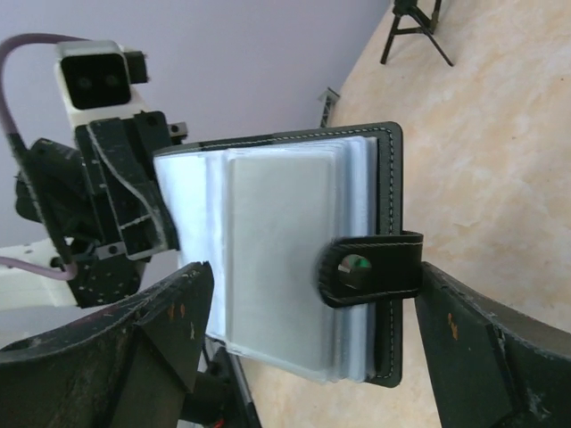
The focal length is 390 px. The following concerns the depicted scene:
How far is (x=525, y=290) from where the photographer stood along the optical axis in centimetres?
25.7

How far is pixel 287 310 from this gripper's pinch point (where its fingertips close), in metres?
0.02

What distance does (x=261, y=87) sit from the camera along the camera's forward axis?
74.8cm

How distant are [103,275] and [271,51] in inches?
20.98

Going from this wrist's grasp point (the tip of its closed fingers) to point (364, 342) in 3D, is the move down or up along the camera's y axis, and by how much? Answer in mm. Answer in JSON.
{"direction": "down", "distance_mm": 26}

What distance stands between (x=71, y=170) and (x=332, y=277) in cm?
30.0

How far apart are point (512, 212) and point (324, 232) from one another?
0.23m

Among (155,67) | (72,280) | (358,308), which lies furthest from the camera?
(155,67)

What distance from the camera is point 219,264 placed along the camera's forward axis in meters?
0.19

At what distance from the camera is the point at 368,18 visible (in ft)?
2.53

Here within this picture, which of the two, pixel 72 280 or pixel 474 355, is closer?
pixel 474 355

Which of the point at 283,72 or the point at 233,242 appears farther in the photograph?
the point at 283,72

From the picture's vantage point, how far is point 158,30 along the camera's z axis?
0.68m

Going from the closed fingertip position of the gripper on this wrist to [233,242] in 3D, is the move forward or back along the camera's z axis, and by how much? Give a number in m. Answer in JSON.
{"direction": "forward", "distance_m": 0.027}

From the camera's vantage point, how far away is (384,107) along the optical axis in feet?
1.83

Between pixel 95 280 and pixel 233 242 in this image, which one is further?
pixel 95 280

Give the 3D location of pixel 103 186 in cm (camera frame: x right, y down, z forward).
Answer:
(-12.6, -1.9, 28.2)

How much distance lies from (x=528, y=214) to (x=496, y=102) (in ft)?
0.47

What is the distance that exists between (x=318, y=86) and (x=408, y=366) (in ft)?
1.98

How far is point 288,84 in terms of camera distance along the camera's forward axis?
0.76 metres

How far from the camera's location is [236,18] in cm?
70.6

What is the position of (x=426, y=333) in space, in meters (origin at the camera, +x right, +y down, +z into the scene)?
(0.048, 0.041, 0.128)

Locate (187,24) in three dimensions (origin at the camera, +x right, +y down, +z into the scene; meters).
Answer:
(-0.168, -0.330, 0.688)

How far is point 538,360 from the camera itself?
62 millimetres

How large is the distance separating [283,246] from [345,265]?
4.4 cm

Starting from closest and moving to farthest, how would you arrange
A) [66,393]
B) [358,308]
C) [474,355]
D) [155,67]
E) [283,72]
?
[66,393] < [474,355] < [358,308] < [155,67] < [283,72]

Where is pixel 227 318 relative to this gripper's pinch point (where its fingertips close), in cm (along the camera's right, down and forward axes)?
(-3.6, 2.7, 3.3)
